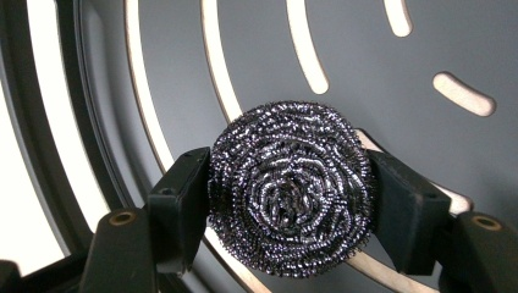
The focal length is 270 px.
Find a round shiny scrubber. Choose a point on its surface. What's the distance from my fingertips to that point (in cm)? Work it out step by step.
Where the fingertips would meet: pixel (279, 161), depth: about 11.2 cm
Round shiny scrubber: pixel (290, 184), depth: about 6.9 cm
Ahead = object depth - fingertip depth = 6.9 - 11.2 = -4.3 cm
Right of the fingertips: about -0.1 cm
Down from the fingertips: about 0.3 cm
Straight-line distance = sqrt(ahead^2 + right^2 + down^2) = sqrt((-4.3)^2 + (-0.1)^2 + 0.3^2) = 4.3 cm
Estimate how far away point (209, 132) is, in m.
0.128
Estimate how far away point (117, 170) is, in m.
0.134
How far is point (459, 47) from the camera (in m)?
0.110
